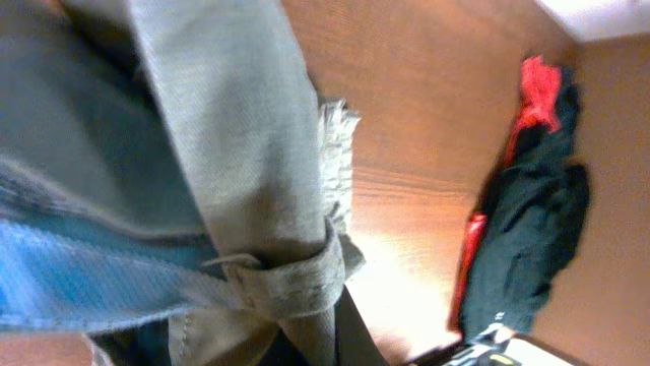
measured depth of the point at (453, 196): 59.1 centimetres
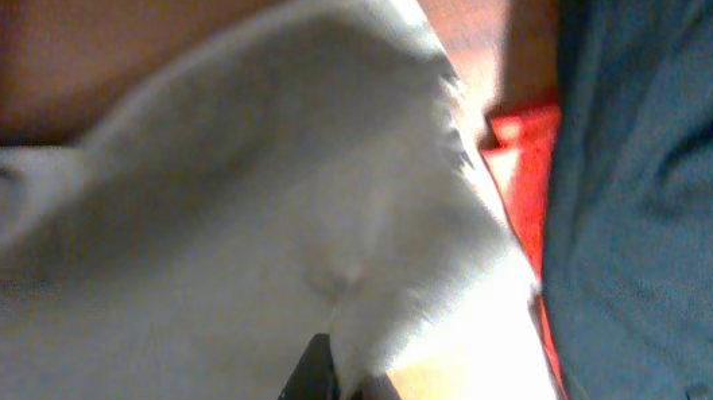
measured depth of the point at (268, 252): 24.8 centimetres
